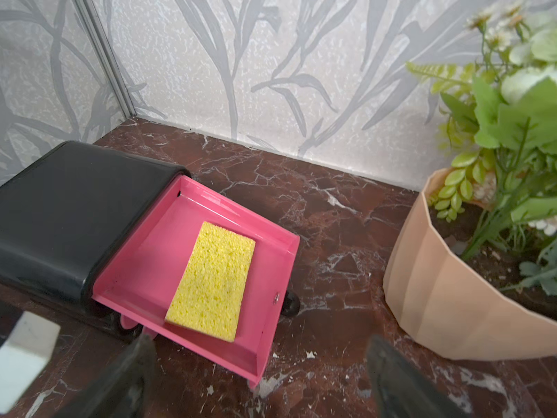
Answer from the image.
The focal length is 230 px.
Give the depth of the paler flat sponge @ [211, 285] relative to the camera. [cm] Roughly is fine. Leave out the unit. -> 28
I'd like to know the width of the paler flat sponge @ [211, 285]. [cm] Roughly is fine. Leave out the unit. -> 7
